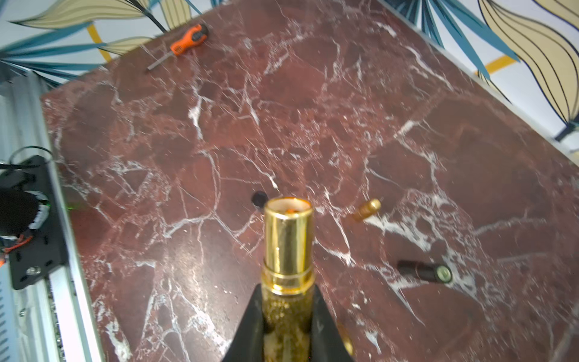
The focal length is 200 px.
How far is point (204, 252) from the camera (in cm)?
30.1
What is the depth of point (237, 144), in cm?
35.5
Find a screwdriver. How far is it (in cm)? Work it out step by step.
Pixel: (196, 35)
Edge pixels: (147, 68), (207, 28)
Size in the image = √((207 - 147)² + (68 - 28)²) = 72 px
Actual size ≈ 14.8 cm
Distance = focal length · actual size / size in the image = 200 · 14.8 / 72 = 41.1 cm
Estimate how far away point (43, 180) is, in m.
0.344
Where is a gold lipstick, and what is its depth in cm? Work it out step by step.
Pixel: (288, 277)
Edge pixels: (261, 279), (314, 279)
Size in the image = 314 - 261 = 53 px
Actual size ≈ 1.8 cm
Distance = focal length · actual size / size in the image = 200 · 1.8 / 53 = 6.8 cm
